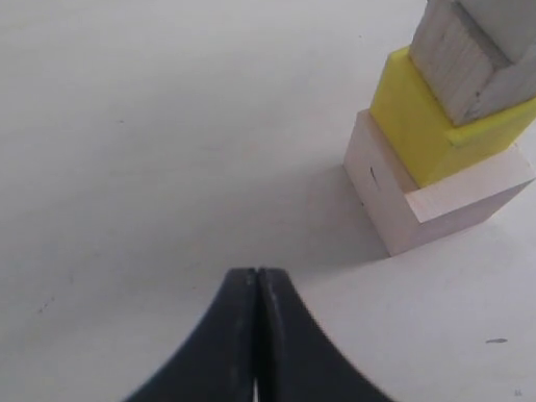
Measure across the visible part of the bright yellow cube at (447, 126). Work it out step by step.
Real size ≈ 8.1 cm
Edges: (373, 104), (508, 145)
Apparent size = √((508 - 373)² + (145 - 104)²) = 141 px
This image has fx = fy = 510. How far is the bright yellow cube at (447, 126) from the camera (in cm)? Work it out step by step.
Depth = focal length · real size / apparent size = 510 · 8.1 / 141 = 29.3 cm
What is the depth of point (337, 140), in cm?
41.0
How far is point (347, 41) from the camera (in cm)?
45.2
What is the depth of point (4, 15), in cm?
47.4
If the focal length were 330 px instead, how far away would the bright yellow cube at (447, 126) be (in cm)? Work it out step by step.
Depth = focal length · real size / apparent size = 330 · 8.1 / 141 = 19.0 cm
